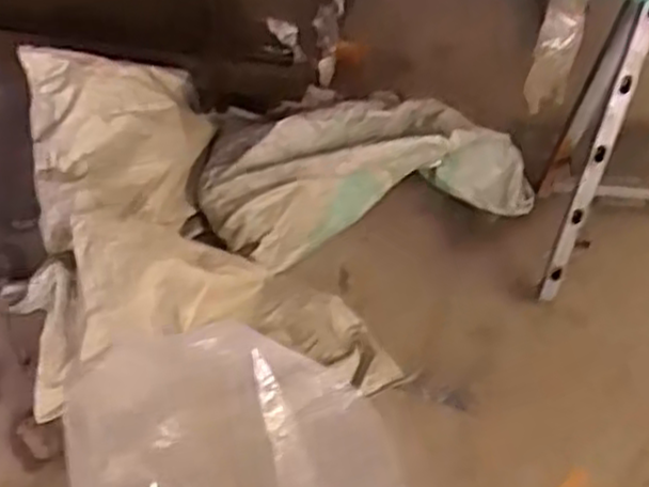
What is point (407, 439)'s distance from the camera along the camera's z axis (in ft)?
5.206

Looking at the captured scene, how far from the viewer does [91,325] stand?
167.6 cm

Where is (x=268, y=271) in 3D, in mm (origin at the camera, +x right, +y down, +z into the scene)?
(-133, 67, 1972)

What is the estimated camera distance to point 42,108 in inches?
80.46

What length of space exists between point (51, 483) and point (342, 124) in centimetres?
100.5

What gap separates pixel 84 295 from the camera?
1.747m

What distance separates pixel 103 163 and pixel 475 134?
87.1 cm

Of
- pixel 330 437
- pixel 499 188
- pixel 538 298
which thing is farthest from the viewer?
pixel 499 188

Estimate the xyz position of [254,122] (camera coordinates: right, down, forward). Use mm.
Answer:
(-190, -330, 2269)

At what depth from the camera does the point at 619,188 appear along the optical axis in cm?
202.9

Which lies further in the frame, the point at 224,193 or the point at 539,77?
the point at 224,193

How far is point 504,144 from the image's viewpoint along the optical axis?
2056 millimetres

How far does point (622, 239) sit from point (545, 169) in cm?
25.0

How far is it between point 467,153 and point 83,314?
971 mm

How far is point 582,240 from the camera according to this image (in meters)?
1.780

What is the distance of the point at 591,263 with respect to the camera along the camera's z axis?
1955 mm

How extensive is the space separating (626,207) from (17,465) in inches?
58.41

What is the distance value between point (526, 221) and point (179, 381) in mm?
946

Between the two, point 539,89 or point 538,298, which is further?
point 538,298

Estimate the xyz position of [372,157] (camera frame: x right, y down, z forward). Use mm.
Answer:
(110, -198, 1923)

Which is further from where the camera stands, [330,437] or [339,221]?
[339,221]

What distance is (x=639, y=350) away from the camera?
1.813 meters

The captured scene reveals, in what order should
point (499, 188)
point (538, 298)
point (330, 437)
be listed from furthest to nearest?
point (499, 188)
point (538, 298)
point (330, 437)
